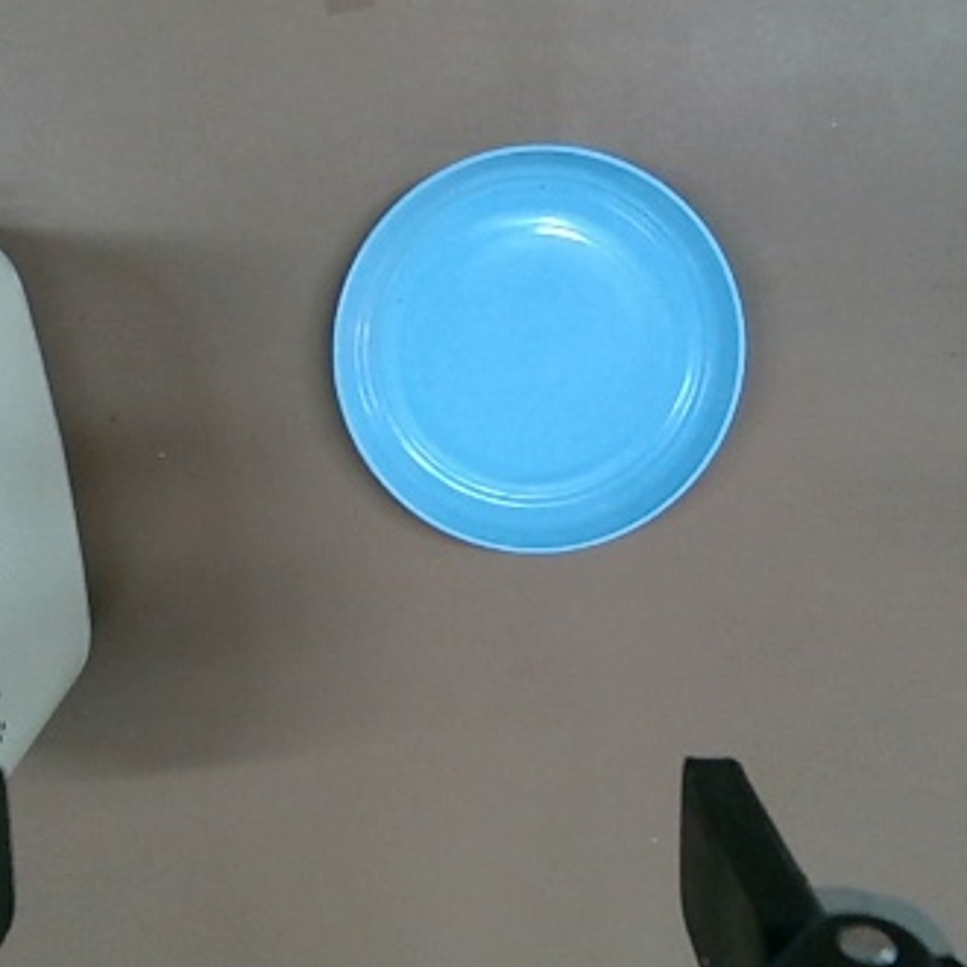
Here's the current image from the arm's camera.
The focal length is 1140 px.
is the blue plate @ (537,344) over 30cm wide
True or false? false
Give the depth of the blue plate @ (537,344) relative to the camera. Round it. It's roughly 56cm from the lens.
